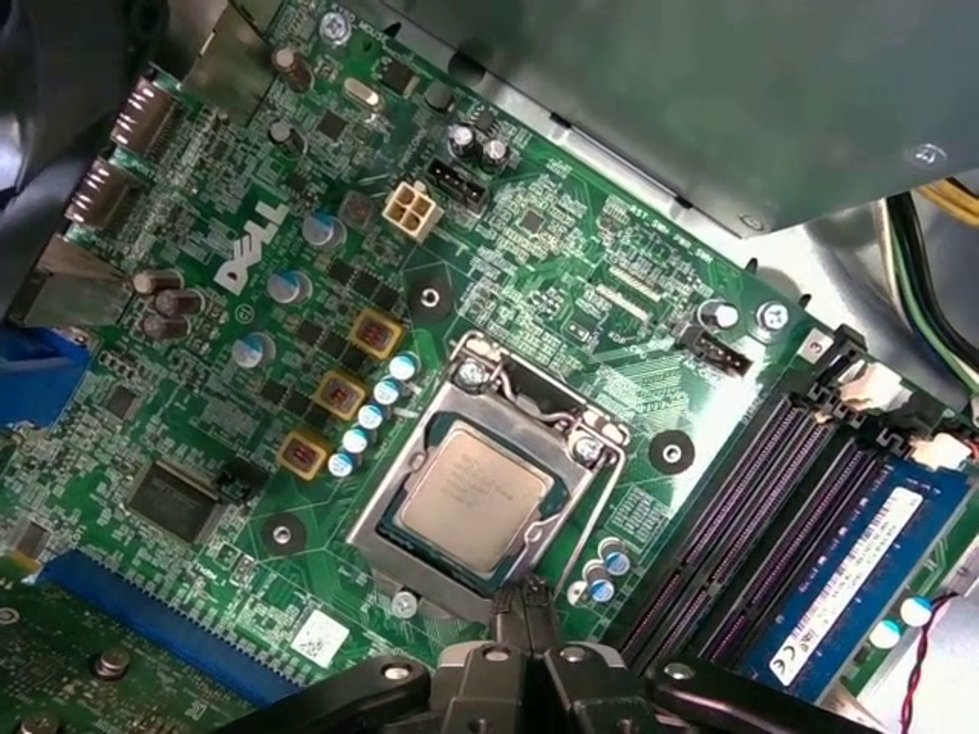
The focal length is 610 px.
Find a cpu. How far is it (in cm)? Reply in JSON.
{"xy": [478, 493], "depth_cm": 15.6}
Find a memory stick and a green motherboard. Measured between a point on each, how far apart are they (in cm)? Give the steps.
Memory stick: pixel (857, 568), depth ≈ 14.1 cm
Green motherboard: pixel (231, 384), depth ≈ 16.0 cm
Offset across the image ≈ 16.1 cm
Depth offset = 16.0 − 14.1 = 1.9 cm
Total distance = √(offset across the image² + depth offset²) = √(16.1² + 1.9²) = 16.2 cm
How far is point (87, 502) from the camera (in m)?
0.16
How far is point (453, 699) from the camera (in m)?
0.09
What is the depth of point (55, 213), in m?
0.11
